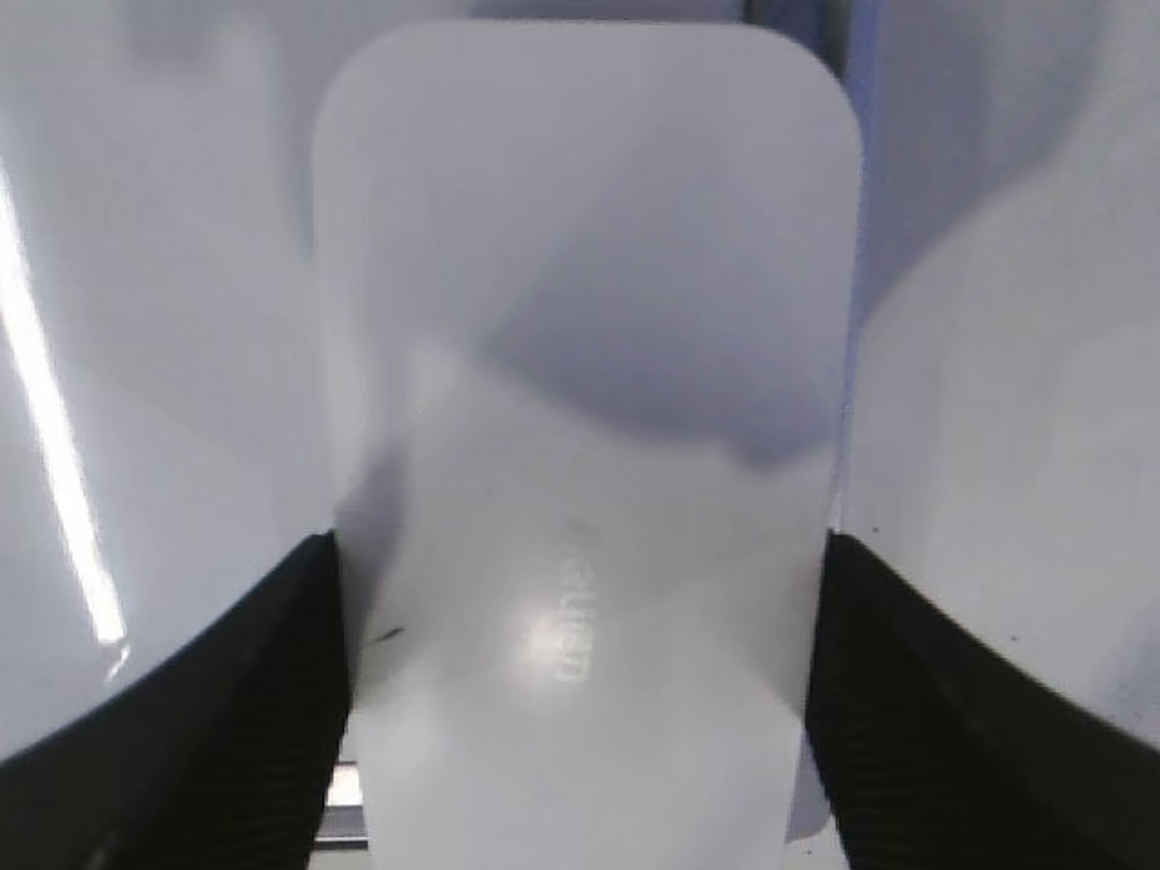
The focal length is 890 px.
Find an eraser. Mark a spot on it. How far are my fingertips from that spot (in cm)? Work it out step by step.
Where the fingertips would meet: pixel (575, 588), depth ≈ 12.1 cm
Eraser: pixel (584, 455), depth ≈ 10.4 cm
Forward = object depth - fingertip depth = 10.4 - 12.1 = -1.7 cm
Right of the fingertips ≈ 0.1 cm
Down from the fingertips ≈ -1.9 cm
Total distance = √(forward² + right² + down²) = √((-1.7)² + 0.1² + (-1.9)²) = 2.6 cm
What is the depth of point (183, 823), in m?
0.069
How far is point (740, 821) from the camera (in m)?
0.124
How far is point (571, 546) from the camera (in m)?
0.108
